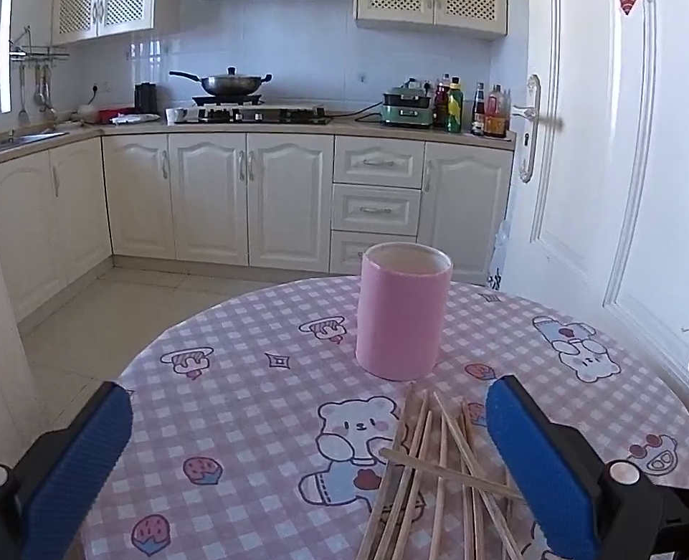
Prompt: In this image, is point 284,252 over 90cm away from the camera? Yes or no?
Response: Yes

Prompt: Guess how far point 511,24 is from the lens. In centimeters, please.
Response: Roughly 173.8cm

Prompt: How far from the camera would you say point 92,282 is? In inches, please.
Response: Roughly 79.8in

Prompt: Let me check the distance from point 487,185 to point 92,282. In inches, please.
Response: Roughly 78.5in

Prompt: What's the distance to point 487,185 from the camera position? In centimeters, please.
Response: Roughly 189.6cm

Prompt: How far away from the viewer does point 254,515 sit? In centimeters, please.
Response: Roughly 25.7cm

